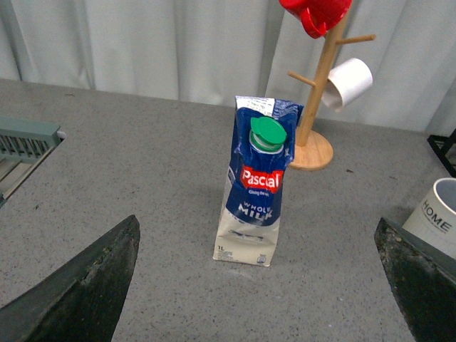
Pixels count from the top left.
Report the distance the cup seen at (431, 222) lies ahead of the fingertips along the gripper's heading. Round it.
20 centimetres.
How big is the sideways gap from the hand to the cup seen at (431, 222), and which way? Round it.
Right: 25 centimetres.
